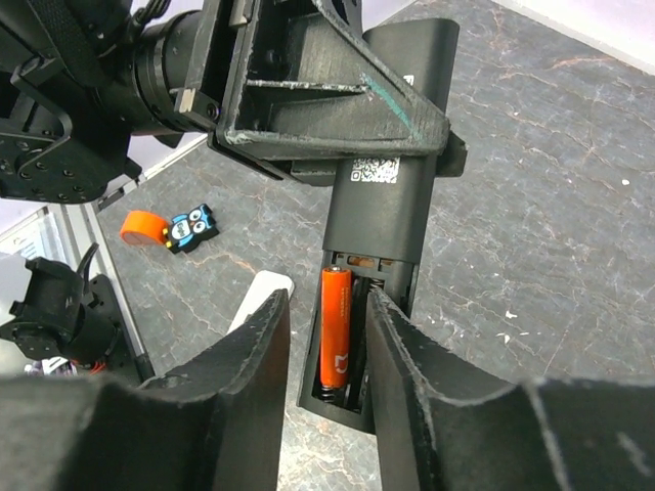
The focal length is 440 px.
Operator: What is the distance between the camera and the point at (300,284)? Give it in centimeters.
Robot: About 52.1 centimeters.
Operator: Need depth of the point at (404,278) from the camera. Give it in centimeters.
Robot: About 15.3 centimeters.
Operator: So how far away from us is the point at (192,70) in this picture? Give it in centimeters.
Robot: About 17.7 centimeters.
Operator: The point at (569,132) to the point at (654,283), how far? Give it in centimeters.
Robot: About 20.8 centimeters.
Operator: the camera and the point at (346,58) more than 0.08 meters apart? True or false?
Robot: True.
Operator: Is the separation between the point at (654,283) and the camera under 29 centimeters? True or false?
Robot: False.
